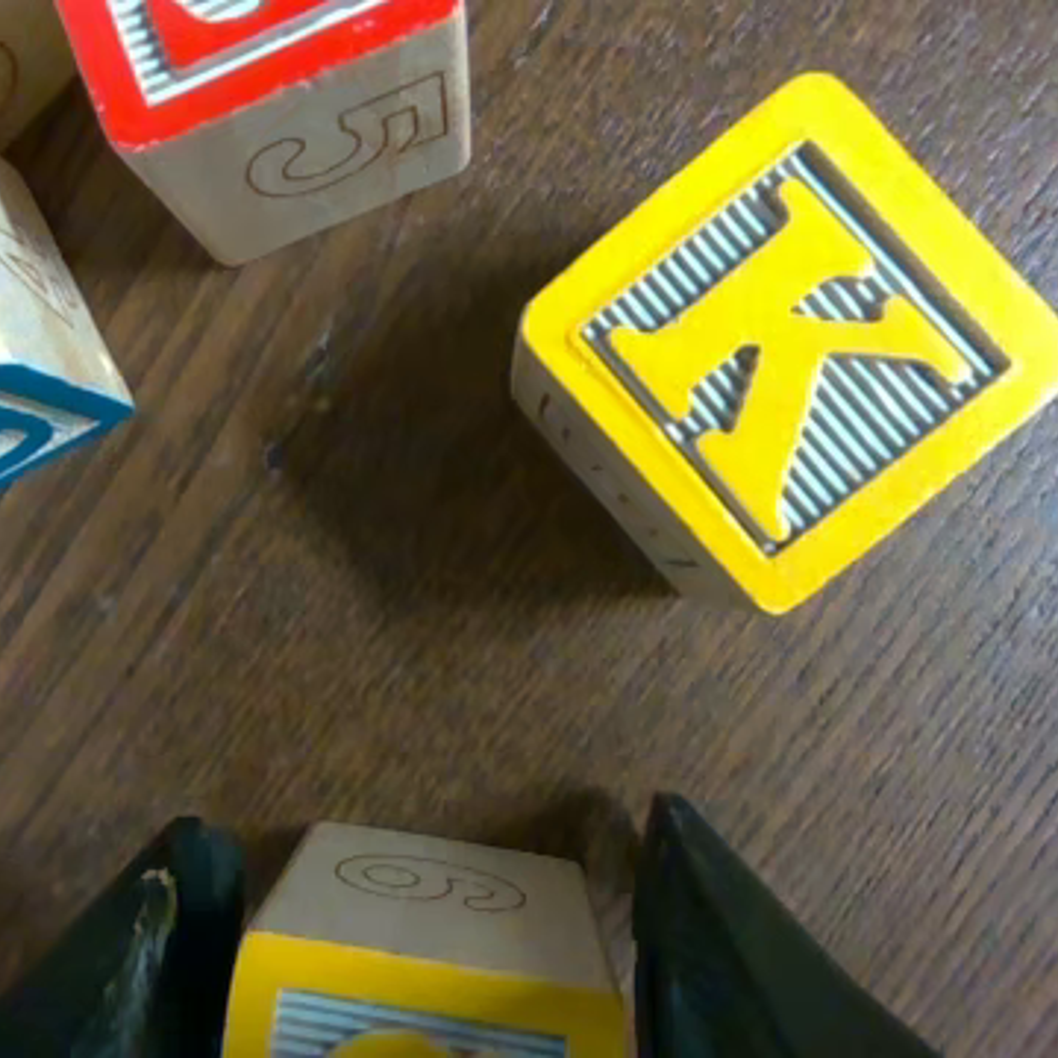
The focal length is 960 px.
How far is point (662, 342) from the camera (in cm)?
7.2
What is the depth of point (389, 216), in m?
0.105
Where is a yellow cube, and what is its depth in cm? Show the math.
Position in the image: (794, 348)
Edge pixels: (651, 201), (915, 509)
Size in pixels = √((915 - 651)² + (509 - 201)²) = 406 px
Actual size ≈ 3.0 cm
Depth = focal length · actual size / size in pixels = 960 · 3.0 / 406 = 7.1 cm
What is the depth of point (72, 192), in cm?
10.9
